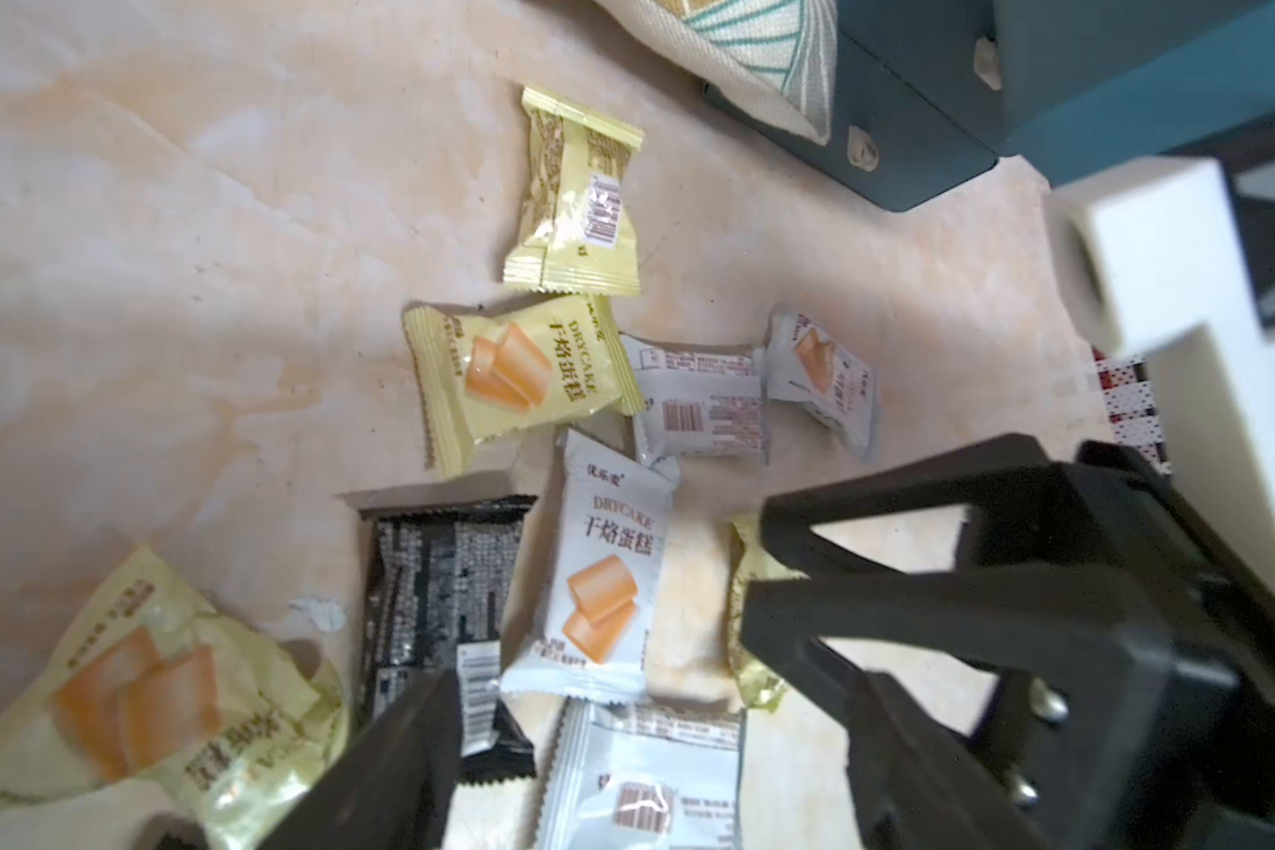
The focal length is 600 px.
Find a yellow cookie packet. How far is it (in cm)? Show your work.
Position in the image: (537, 365)
Endpoints: (422, 395), (616, 330)
Span in pixels = √((616 − 422)² + (395 − 330)²) = 205 px
Physical span ≈ 7.7 cm
Depth = focal length × physical span / span in pixels = 600 × 7.7 / 205 = 22.5 cm
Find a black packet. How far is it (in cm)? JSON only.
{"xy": [441, 552], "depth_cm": 18.3}
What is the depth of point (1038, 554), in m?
0.16
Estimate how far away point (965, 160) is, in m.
0.37
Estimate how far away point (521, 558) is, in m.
0.22
